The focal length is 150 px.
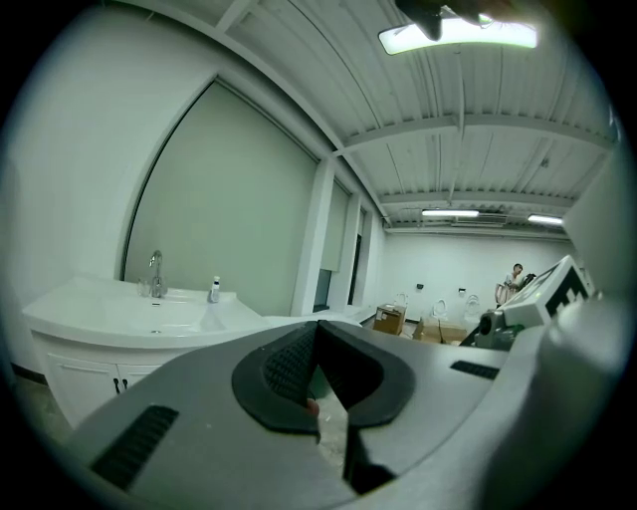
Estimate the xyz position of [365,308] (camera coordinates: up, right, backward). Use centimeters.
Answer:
(-124.2, 107.6, -307.8)

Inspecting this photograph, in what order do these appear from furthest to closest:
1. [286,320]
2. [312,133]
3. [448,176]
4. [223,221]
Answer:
[448,176] → [312,133] → [286,320] → [223,221]

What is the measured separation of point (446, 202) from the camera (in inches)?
88.16

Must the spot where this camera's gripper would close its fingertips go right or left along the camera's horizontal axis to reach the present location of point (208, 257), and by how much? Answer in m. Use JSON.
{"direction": "left", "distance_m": 0.763}

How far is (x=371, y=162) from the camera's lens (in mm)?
2123

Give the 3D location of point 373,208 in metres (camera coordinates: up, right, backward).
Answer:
(0.969, 1.287, -3.189)

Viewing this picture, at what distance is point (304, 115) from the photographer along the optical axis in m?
1.328

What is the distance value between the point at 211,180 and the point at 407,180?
2.907 m

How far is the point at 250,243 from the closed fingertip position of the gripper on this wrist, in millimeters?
1218

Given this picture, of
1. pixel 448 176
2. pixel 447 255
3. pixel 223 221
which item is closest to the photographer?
pixel 223 221

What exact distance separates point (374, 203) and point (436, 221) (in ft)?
5.920

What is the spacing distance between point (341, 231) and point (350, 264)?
56.1cm

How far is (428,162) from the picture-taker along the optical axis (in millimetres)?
1760

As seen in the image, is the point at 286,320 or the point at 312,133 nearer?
the point at 286,320

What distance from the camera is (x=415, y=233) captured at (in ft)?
12.203

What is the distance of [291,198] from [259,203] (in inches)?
15.62

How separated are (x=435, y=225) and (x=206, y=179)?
4.582m

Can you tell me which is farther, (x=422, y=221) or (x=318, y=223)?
(x=422, y=221)

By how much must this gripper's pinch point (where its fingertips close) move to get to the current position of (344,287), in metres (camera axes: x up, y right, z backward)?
(-0.520, 0.445, -2.229)

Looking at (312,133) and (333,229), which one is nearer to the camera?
(312,133)

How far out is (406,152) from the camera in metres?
1.725

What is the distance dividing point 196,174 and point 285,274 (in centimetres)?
115.2

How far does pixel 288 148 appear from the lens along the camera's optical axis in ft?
4.644

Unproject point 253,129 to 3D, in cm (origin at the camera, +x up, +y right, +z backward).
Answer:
(109.1, -56.6, -106.8)

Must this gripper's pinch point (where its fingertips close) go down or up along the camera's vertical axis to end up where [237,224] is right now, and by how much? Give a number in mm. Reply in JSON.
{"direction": "up", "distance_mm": 264}

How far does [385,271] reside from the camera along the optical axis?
12.798ft

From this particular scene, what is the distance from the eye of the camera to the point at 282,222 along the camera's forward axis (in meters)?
1.441
